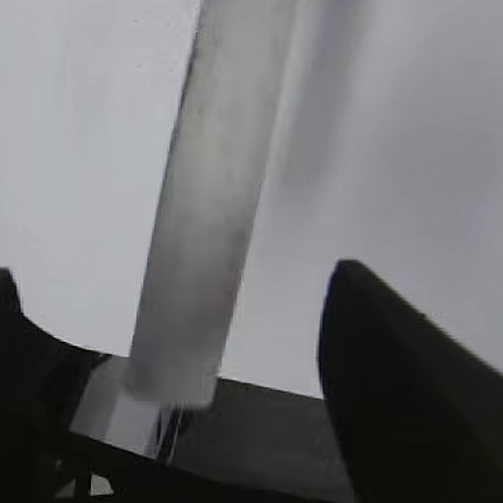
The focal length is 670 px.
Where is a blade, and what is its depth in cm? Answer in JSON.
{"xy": [219, 177], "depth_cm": 12.3}
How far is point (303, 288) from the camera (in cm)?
29.2
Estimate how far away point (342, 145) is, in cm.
26.7
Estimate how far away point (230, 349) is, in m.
0.31
